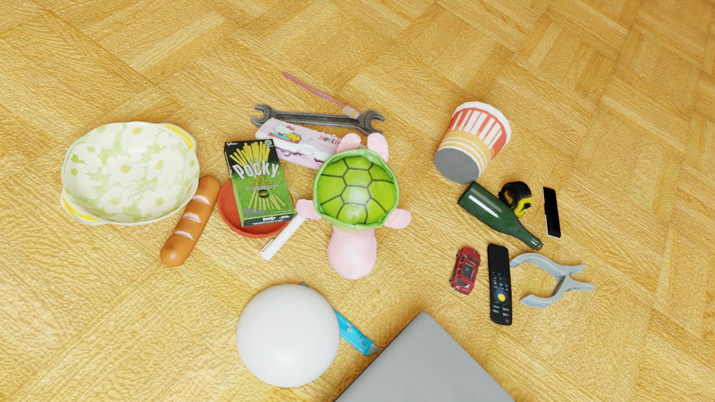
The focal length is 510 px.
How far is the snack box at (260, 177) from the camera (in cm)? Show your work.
Edge pixels: (249, 140), (269, 223)
Real span ≈ 13.7 cm
Span in pixels = √((269 - 249)² + (223 - 140)²) = 85 px
Distance from the camera = focal length × real span / span in pixels = 510 × 13.7 / 85 = 82.2 cm
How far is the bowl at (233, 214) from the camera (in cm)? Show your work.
Edge pixels: (220, 188), (280, 231)
Real span ≈ 12.0 cm
Span in pixels = √((280 - 220)² + (231 - 188)²) = 74 px
Distance from the camera = focal length × real span / span in pixels = 510 × 12.0 / 74 = 82.7 cm
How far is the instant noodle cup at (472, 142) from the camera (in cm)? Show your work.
Edge pixels: (496, 109), (442, 175)
Real span ≈ 16.8 cm
Span in pixels = √((496 - 442)² + (175 - 109)²) = 85 px
Distance from the camera = focal length × real span / span in pixels = 510 × 16.8 / 85 = 100.8 cm
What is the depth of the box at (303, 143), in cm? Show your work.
Edge pixels: (256, 131), (335, 153)
Real span ≈ 14.5 cm
Span in pixels = √((335 - 256)² + (153 - 131)²) = 82 px
Distance from the camera = focal length × real span / span in pixels = 510 × 14.5 / 82 = 90.2 cm
